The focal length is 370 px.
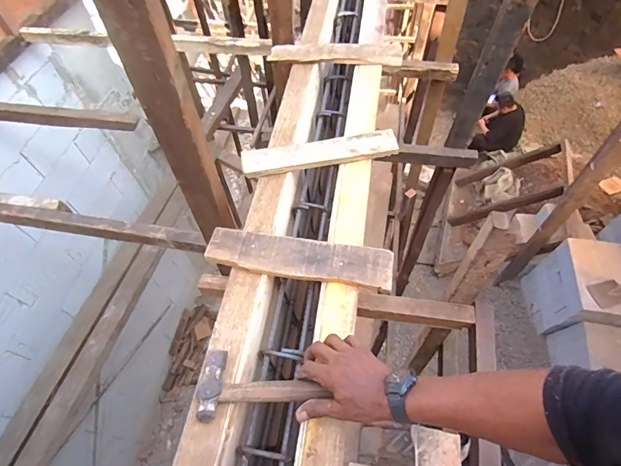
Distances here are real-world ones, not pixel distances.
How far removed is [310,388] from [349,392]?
2.85 inches

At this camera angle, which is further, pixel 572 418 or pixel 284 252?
pixel 284 252

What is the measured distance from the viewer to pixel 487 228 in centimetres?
77.4

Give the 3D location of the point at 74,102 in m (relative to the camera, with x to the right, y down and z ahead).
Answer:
(-1.308, -0.723, 2.092)

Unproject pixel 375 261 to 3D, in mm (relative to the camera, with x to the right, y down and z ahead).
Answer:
(113, 48, 641)

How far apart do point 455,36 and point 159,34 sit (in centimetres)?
135.1

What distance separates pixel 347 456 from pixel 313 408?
140.9 cm

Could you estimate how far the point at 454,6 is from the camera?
55.34 inches

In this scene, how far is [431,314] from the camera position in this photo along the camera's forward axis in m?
1.005

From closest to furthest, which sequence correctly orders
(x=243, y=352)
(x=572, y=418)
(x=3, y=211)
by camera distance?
1. (x=572, y=418)
2. (x=243, y=352)
3. (x=3, y=211)

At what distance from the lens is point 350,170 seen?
78.2 cm

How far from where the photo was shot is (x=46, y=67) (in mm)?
1904

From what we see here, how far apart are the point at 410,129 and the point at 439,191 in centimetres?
110.5

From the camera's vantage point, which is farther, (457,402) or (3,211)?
(3,211)

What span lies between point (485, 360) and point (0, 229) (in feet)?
6.860

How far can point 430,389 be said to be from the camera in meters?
0.422

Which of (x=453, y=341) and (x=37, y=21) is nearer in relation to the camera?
(x=453, y=341)

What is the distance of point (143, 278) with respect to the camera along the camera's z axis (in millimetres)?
2047

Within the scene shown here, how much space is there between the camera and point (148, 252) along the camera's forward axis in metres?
2.049

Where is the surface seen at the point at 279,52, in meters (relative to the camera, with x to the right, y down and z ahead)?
(-0.080, -0.476, 0.978)

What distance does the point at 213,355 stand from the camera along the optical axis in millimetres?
564

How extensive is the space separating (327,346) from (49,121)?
1.546 meters

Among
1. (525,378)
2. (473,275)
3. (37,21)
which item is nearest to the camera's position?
(525,378)
